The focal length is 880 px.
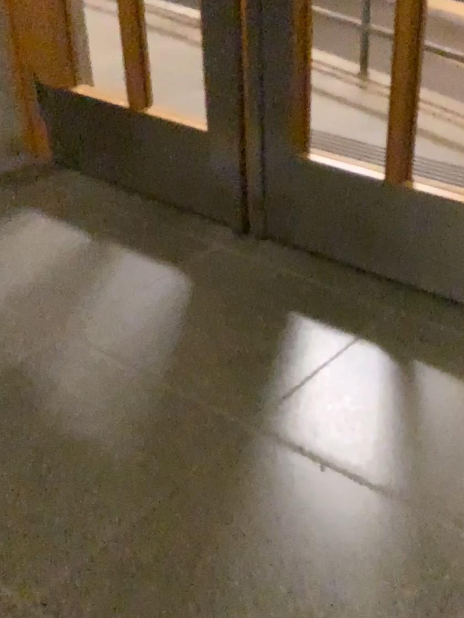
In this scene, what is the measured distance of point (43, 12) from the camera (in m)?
3.26

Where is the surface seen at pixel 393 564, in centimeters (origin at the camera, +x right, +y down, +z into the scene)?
(33, 51, 175)

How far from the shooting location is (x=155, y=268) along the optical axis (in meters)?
2.84

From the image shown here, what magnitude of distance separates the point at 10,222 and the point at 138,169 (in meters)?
0.49

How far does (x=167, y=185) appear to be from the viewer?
3188mm

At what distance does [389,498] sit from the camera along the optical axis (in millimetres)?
1910

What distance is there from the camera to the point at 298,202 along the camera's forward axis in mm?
2834

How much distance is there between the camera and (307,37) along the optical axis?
2602mm

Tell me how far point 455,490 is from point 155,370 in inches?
33.9

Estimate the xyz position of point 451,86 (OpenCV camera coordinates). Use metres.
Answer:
(0.95, -0.96, 3.83)

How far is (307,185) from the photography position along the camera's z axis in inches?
109

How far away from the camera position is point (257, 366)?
2352 mm

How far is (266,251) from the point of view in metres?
2.91

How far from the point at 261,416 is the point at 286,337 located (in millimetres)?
349

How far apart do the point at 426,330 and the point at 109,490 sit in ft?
3.34

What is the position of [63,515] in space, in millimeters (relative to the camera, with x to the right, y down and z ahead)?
(-363, 447, 1920)
